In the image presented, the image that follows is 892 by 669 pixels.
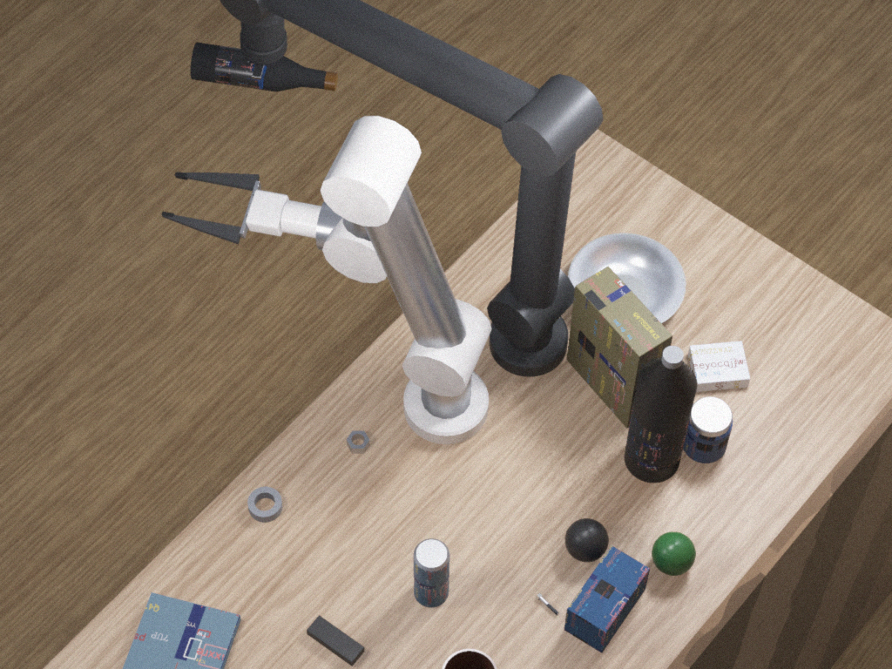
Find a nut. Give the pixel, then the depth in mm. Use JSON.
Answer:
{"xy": [358, 448], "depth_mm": 3114}

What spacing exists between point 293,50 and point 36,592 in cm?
139.8

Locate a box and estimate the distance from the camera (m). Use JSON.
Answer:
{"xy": [606, 598], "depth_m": 2.916}

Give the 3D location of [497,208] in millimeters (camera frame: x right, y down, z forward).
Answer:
(110, -268, 4227)

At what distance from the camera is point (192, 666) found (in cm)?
291.5

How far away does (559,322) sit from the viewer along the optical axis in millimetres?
3221

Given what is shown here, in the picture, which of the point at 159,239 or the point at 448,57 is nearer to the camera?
the point at 448,57

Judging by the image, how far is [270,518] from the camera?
10.021 ft

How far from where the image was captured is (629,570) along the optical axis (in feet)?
9.65

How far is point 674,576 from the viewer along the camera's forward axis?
3020mm

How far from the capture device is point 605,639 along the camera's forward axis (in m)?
2.92

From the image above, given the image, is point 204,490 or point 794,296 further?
point 204,490

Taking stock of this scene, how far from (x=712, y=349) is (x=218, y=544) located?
85.1 cm

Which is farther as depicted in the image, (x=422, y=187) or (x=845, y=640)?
(x=422, y=187)

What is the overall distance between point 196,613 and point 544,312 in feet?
2.31

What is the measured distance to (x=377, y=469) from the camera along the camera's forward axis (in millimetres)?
3114

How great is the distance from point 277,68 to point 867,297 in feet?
5.03

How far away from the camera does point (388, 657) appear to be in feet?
9.66

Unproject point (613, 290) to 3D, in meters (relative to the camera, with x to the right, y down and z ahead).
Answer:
(0.256, -0.067, 3.036)
